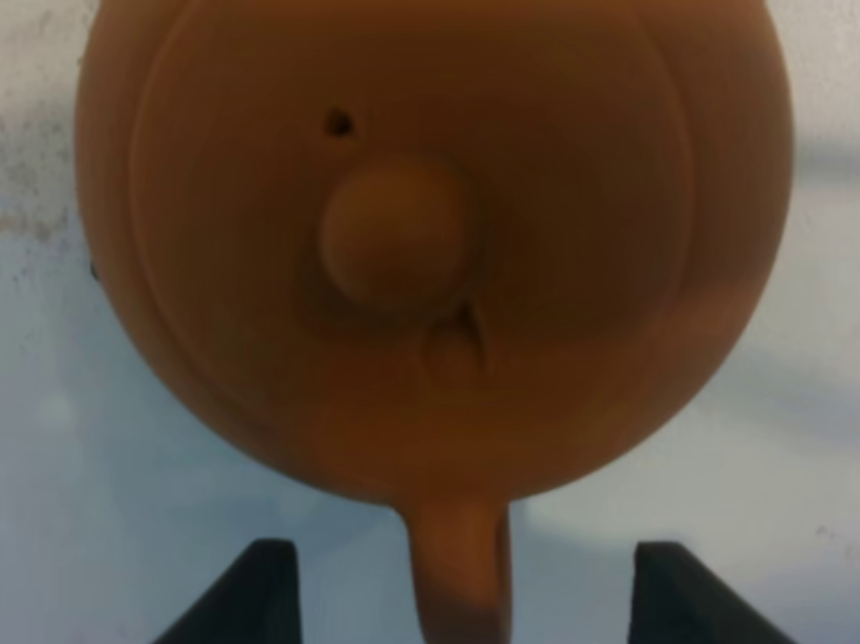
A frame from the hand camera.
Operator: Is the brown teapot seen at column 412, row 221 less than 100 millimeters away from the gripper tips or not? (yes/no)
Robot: yes
